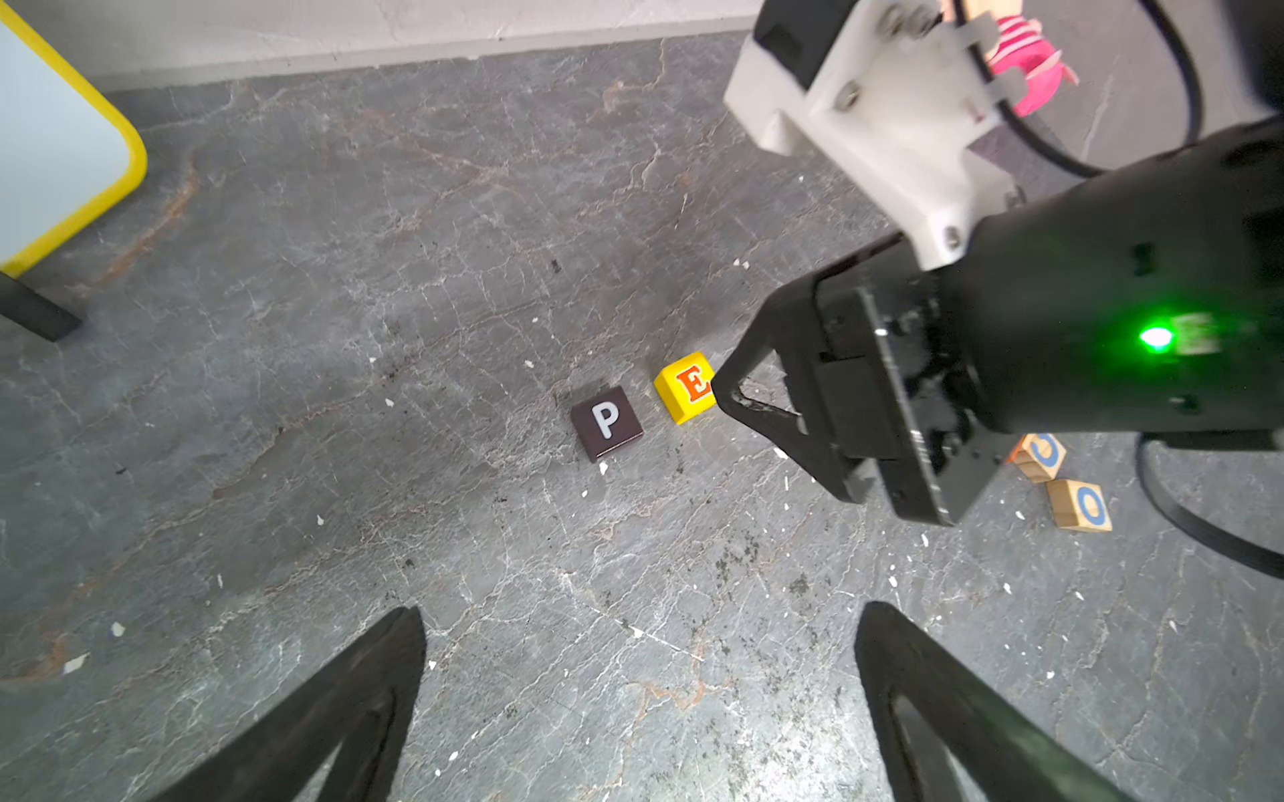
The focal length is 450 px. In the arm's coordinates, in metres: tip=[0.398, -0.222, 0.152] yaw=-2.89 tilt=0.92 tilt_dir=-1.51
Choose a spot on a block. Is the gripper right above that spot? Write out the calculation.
Block: pixel (684, 388)
Where the gripper would land: (574, 618)
Gap right in the image: about 0.053 m
Gap up in the image: about 0.108 m
Image right, in the arm's axes = (cos(yaw), sin(yaw)) = (cos(-2.89), sin(-2.89)) = (-0.969, -0.249)
Image up, in the arm's axes = (-sin(yaw), cos(yaw)) = (0.249, -0.969)
Move = gap right * image right + gap up * image up = 0.053 * (-0.969, -0.249) + 0.108 * (0.249, -0.969) = (-0.024, -0.118) m
Target = tip + move = (0.398, -0.222) + (-0.024, -0.118) = (0.374, -0.340) m
Distance to move = sqrt((-0.024)^2 + (-0.118)^2) = 0.120 m
Lined up (within 0.02 m)? 0.120 >= 0.02, so no
